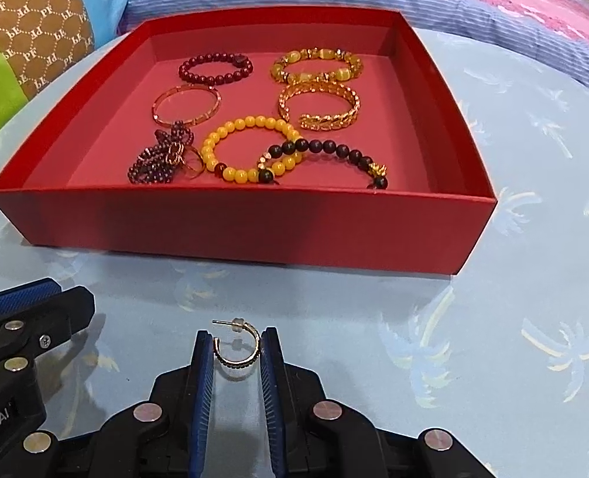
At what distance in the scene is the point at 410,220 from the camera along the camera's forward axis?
133 millimetres

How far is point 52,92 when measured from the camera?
0.31 metres

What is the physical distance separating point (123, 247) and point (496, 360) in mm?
184

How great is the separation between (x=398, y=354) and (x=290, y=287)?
0.06m

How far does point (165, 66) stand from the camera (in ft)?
1.02

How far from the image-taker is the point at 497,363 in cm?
13.5

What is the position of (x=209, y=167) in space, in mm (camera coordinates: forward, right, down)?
(204, -49, -42)

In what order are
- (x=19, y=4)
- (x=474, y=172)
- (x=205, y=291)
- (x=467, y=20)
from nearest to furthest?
(x=474, y=172) → (x=205, y=291) → (x=19, y=4) → (x=467, y=20)

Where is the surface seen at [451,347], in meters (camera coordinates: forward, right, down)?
(0.141, 0.069, 0.045)

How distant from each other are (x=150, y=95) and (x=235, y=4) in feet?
0.86

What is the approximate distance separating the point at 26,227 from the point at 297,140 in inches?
6.39

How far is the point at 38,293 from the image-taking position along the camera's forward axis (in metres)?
0.13

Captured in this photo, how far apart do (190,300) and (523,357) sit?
0.16 meters

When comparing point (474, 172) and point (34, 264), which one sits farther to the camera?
point (34, 264)

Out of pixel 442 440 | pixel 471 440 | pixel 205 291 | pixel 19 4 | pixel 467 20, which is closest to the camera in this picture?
pixel 442 440

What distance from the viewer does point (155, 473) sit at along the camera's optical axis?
5.8cm

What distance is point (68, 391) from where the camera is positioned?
12.8cm

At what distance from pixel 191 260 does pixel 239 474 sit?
102mm

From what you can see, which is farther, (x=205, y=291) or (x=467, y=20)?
(x=467, y=20)

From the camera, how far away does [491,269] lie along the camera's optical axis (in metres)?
0.16

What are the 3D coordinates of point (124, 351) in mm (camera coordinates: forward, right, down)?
(142, -74, 50)

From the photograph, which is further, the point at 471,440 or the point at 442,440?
the point at 471,440

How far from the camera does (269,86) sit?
10.61 inches
